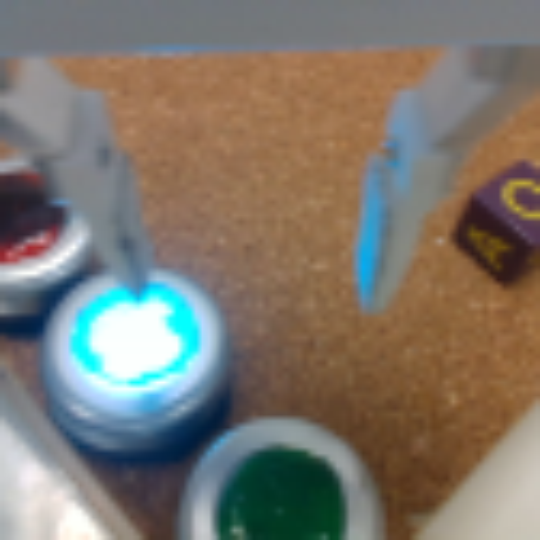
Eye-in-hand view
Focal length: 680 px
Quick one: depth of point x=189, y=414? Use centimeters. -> It's about 24 centimeters away.
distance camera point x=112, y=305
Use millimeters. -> 248 millimeters, roughly.
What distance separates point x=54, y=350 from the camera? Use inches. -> 9 inches, roughly.
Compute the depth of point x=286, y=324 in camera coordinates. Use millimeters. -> It's about 297 millimeters away.
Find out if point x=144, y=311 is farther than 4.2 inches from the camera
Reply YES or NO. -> YES
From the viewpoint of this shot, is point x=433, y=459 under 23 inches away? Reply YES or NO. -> YES
